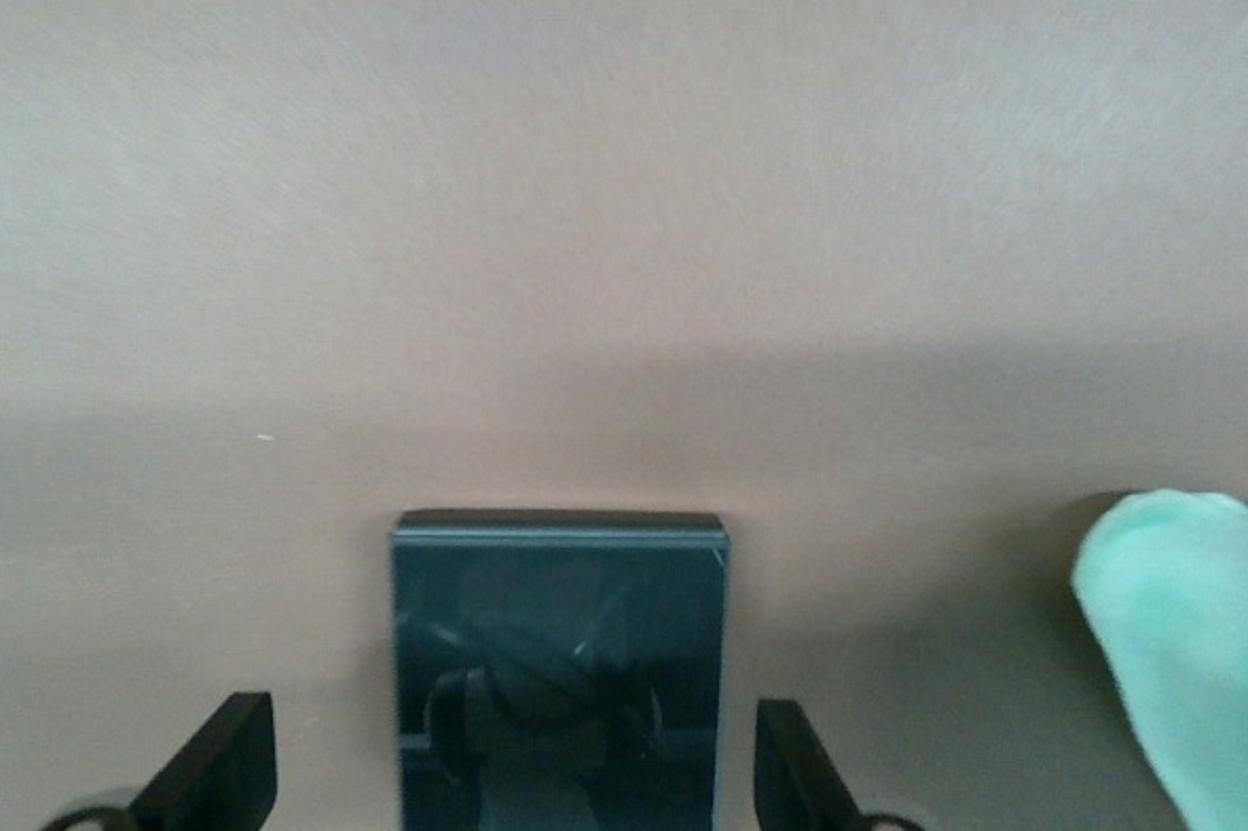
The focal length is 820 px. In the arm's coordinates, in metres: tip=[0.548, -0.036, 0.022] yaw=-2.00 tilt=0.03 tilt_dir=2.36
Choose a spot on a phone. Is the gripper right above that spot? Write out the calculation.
Phone: pixel (557, 692)
Where the gripper would land: (527, 681)
Error right in the image ≈ 0.007 m
Error up in the image ≈ -0.002 m
Image right, in the arm's axes = (cos(yaw), sin(yaw)) = (cos(-2.00), sin(-2.00)) = (-0.416, -0.909)
Image up, in the arm's axes = (-sin(yaw), cos(yaw)) = (0.909, -0.416)
Move = error right · image right + error up · image up = 0.007 · (-0.416, -0.909) + (-0.002) · (0.909, -0.416) = (-0.005, -0.006) m
Goal = tip + move = (0.548, -0.036) + (-0.005, -0.006) = (0.543, -0.042) m
Length of the move = √((-0.005)² + (-0.006)²) = 0.008 m
Lined up (within 0.02 m)? 0.008 < 0.02, so yes
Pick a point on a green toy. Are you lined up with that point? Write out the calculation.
Green toy: pixel (1181, 648)
Where the gripper would land: (527, 681)
Error right in the image ≈ 0.125 m
Error up in the image ≈ 0.017 m
Image right, in the arm's axes = (cos(yaw), sin(yaw)) = (cos(-2.00), sin(-2.00)) = (-0.416, -0.909)
Image up, in the arm's axes = (-sin(yaw), cos(yaw)) = (0.909, -0.416)
Move = error right · image right + error up · image up = 0.125 · (-0.416, -0.909) + 0.017 · (0.909, -0.416) = (-0.037, -0.121) m
Goal = tip + move = (0.548, -0.036) + (-0.037, -0.121) = (0.511, -0.157) m
Length of the move = √((-0.037)² + (-0.121)²) = 0.127 m
Lined up (within 0.02 m)? 0.127 ≥ 0.02, so no
